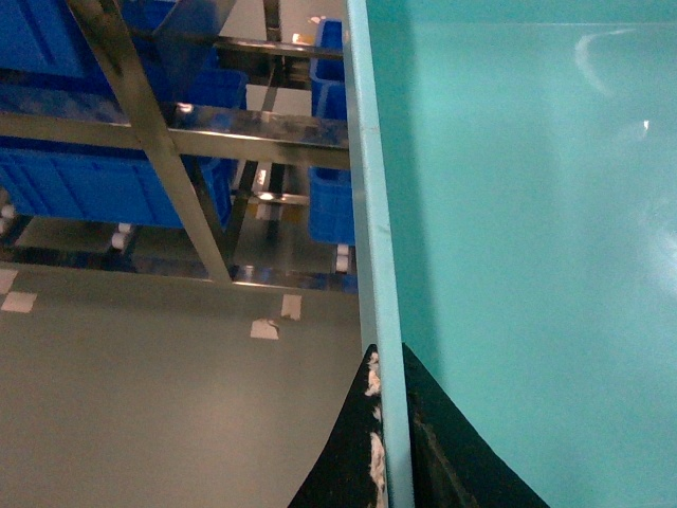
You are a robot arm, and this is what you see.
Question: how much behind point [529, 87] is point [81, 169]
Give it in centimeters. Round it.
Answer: 50 centimeters

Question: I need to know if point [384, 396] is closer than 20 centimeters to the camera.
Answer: yes

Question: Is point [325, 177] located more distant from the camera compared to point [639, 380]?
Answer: yes

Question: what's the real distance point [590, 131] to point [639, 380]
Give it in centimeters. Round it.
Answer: 11 centimeters

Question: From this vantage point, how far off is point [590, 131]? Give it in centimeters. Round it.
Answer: 19 centimeters

